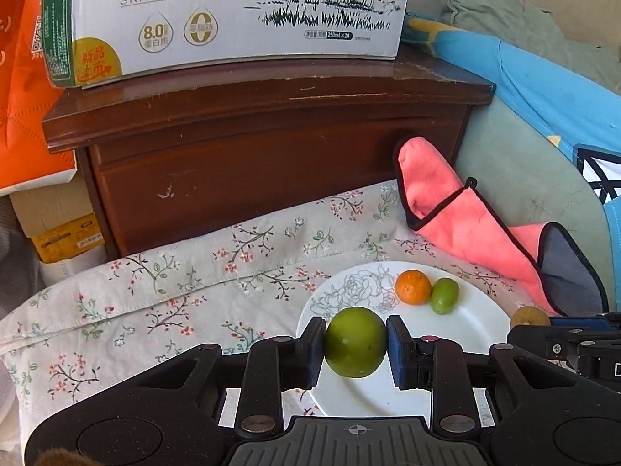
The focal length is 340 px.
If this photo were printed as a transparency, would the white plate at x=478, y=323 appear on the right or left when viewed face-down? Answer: left
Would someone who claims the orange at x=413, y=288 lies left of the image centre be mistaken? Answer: yes
